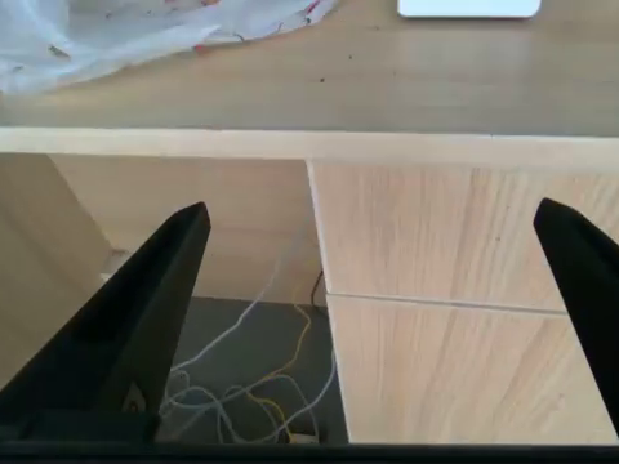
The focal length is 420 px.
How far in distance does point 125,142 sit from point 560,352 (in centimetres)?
37.3

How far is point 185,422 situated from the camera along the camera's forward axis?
1.07 meters

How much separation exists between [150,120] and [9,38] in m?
0.12

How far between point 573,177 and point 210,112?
7.92 inches

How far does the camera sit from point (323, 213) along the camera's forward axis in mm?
261

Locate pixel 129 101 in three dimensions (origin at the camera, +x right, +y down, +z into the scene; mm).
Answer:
(-104, -76, 257)

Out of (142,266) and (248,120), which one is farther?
(248,120)

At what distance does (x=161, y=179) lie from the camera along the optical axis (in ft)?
3.14

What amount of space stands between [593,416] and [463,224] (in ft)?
1.23

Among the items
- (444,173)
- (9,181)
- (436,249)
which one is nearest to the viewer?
(444,173)

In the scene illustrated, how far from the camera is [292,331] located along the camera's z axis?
1.17 metres

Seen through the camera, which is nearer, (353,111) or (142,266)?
(142,266)

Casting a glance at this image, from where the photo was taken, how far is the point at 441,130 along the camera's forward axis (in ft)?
0.72

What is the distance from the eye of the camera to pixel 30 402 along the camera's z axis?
64mm

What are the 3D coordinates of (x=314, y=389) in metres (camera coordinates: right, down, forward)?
(0.013, 0.397, 1.069)

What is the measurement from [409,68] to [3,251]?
3.192 feet

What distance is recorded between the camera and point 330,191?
0.802 feet

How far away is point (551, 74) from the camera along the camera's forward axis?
0.828 feet

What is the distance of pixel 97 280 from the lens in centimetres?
120.8

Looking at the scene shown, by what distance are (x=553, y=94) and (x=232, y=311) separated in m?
1.10

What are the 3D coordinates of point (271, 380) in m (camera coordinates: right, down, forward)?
(-0.094, 0.380, 1.095)

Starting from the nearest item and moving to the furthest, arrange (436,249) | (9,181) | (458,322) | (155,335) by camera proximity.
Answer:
(155,335), (436,249), (458,322), (9,181)
